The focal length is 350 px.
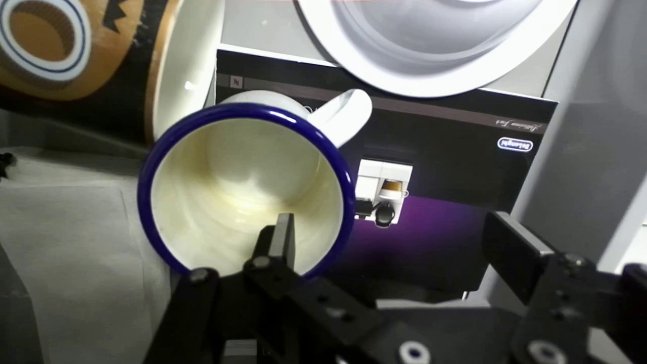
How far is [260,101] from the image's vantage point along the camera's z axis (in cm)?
18.8

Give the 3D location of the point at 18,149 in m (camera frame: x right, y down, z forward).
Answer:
(-0.181, -0.019, 0.209)

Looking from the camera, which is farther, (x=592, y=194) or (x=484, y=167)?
(x=484, y=167)

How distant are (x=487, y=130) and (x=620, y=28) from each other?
0.269 ft

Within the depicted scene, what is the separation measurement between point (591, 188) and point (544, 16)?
0.335 feet

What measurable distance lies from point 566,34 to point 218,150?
0.726ft

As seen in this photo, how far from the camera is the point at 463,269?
0.265 meters

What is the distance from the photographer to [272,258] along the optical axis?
0.117m

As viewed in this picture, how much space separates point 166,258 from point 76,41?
91 millimetres

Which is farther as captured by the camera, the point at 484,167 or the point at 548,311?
the point at 484,167

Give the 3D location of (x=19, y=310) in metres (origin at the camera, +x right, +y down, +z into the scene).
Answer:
(-0.222, 0.096, 0.258)

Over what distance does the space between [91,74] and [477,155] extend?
0.214 metres

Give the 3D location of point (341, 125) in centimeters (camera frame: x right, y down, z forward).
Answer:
(1.0, -2.5, 15.2)

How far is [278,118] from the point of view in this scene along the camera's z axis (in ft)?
0.433

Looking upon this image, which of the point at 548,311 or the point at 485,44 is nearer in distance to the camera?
the point at 548,311

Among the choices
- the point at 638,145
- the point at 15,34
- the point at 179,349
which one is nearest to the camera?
the point at 179,349

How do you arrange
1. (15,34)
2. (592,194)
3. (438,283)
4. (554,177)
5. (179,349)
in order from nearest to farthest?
1. (179,349)
2. (15,34)
3. (592,194)
4. (554,177)
5. (438,283)

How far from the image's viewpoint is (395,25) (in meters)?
0.174

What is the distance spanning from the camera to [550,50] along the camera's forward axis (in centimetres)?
20.9

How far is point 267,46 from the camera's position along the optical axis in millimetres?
199

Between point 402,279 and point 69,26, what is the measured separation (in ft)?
0.813

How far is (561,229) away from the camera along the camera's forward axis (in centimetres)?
21.8

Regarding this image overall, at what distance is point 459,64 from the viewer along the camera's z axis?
20.4 cm
